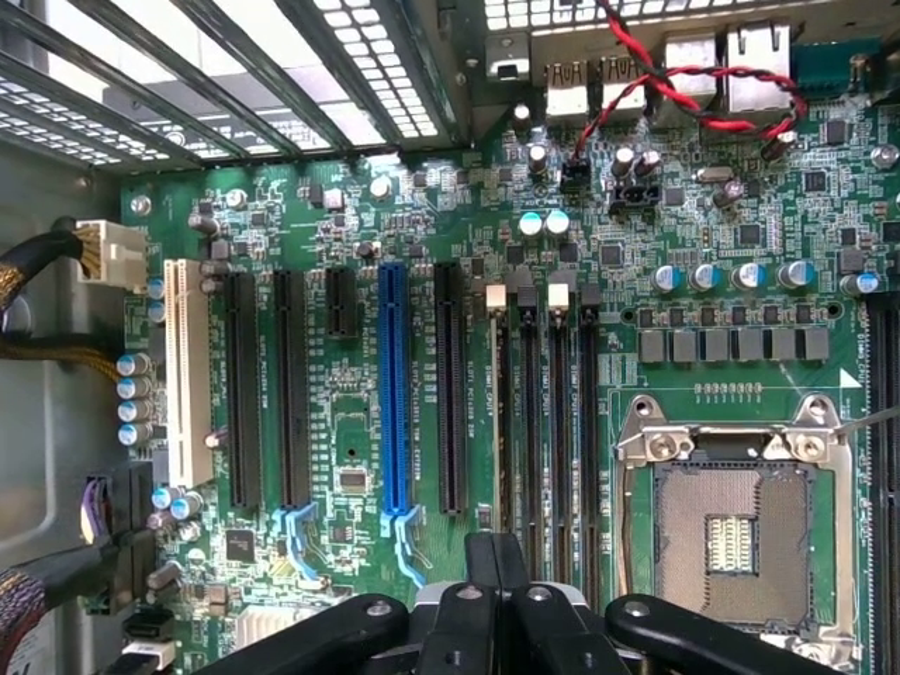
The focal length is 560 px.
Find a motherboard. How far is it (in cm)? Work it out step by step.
Position in the image: (414, 352)
Endpoints: (130, 383), (869, 385)
Size in the image = √((869 - 130)² + (385 - 383)²) = 739 px
Real size ≈ 27.1 cm
Depth = focal length × real size / size in the image = 560 × 27.1 / 739 = 20.5 cm
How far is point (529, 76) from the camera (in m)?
0.177
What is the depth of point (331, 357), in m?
0.214
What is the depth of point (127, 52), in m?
0.142
